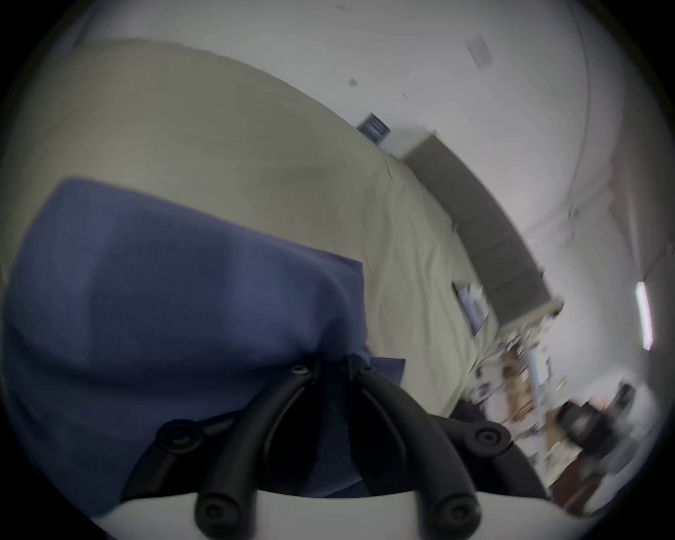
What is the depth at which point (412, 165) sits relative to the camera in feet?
3.391

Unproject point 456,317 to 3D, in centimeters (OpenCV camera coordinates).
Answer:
(26.0, 10.2, 38.2)

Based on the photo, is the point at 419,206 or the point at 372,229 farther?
the point at 419,206

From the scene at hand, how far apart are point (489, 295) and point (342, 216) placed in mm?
772

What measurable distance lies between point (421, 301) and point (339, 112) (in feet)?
3.514

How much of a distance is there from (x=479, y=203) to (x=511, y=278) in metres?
0.372

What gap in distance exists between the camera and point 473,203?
769mm

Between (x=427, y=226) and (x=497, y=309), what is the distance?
1.626ft

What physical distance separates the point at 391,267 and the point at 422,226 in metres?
0.288

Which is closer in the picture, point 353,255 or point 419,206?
point 353,255

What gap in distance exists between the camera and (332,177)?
292 mm

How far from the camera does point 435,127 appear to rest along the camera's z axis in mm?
1004

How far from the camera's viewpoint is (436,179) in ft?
3.005

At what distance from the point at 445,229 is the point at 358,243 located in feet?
2.007

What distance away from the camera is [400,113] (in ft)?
2.974

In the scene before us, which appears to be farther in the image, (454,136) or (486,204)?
(454,136)

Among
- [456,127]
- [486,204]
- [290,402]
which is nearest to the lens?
[290,402]

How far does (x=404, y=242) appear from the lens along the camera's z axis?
35.0 centimetres

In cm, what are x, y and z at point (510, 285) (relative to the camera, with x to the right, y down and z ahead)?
(70.2, 6.0, 61.2)

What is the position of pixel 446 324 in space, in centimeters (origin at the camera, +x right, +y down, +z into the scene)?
(20.0, 9.9, 32.6)

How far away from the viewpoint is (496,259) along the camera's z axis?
67.2 cm

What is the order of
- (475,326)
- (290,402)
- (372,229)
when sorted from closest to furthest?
1. (290,402)
2. (372,229)
3. (475,326)

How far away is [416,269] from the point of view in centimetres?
33.2
